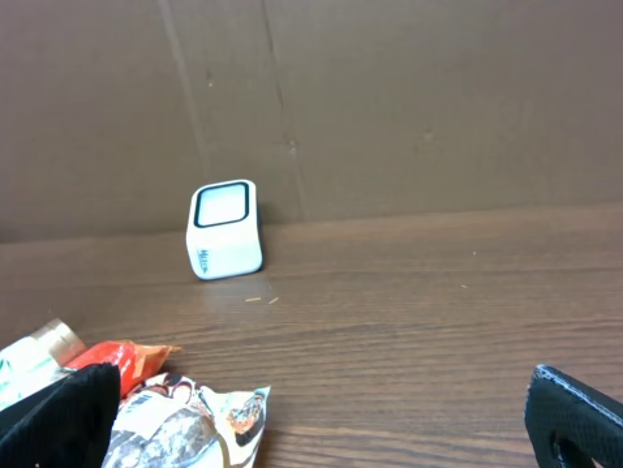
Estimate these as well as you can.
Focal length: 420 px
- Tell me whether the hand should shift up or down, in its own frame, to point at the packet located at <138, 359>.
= down
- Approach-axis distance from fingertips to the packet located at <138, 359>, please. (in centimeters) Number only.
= 20.8
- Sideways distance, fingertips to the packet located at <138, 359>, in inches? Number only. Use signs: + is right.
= -6.1
